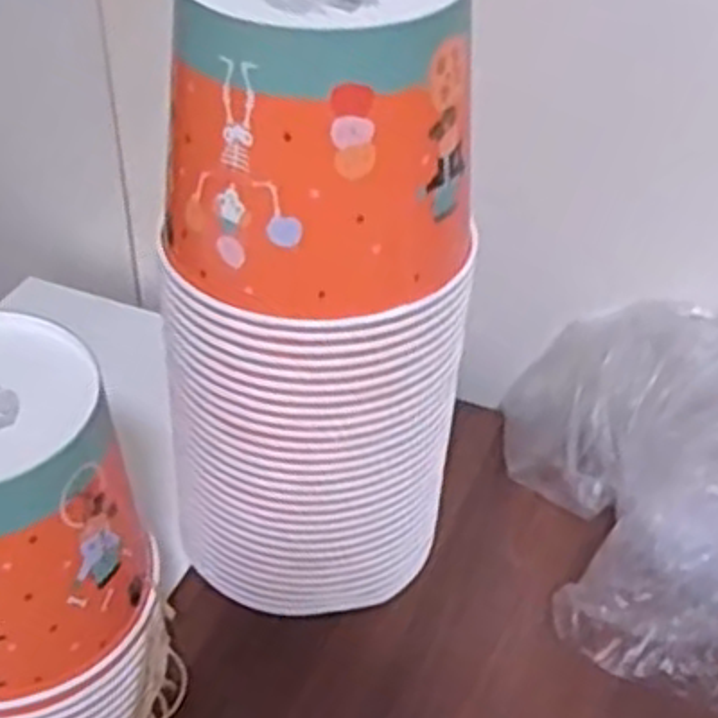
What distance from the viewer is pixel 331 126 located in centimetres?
45.9

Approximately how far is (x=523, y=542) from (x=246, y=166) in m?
0.35

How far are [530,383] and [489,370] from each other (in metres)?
0.03

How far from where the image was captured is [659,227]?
73.2 cm

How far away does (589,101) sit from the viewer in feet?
2.29

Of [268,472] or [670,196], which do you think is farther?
[670,196]

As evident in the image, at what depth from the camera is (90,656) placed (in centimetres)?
51.2

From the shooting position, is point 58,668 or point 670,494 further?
point 670,494

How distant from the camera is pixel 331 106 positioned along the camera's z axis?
0.46m

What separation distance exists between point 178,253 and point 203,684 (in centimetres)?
24.8

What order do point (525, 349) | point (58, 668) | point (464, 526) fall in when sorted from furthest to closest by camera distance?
1. point (525, 349)
2. point (464, 526)
3. point (58, 668)

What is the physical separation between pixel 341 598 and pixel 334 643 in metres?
0.03

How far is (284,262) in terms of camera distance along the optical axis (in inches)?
19.31

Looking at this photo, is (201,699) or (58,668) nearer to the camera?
(58,668)

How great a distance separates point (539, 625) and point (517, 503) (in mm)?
105

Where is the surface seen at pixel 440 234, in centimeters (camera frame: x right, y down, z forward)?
(3.8, -5.9, 51.5)

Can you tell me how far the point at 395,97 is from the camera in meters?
0.46

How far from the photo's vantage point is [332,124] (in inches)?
18.06

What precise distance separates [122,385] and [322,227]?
0.47 metres

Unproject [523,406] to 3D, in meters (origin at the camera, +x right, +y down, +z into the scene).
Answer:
(0.121, 0.036, 0.800)

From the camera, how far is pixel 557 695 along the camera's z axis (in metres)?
0.61

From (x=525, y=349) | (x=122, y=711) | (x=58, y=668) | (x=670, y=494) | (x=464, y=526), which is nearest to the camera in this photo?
(x=58, y=668)

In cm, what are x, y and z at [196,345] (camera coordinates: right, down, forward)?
(-8.4, -0.7, 54.3)
